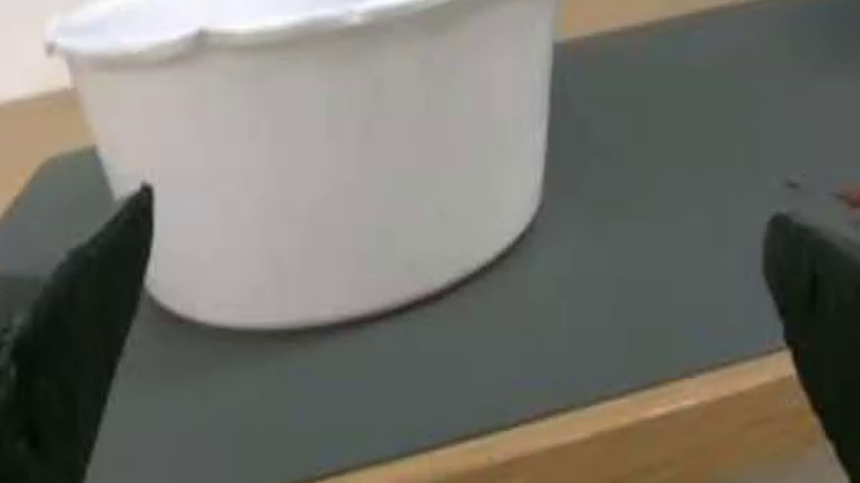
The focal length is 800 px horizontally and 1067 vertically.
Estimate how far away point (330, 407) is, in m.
0.274
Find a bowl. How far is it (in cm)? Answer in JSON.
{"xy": [328, 119], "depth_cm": 27.2}
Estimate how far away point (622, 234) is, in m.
0.343
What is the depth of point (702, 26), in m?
0.610
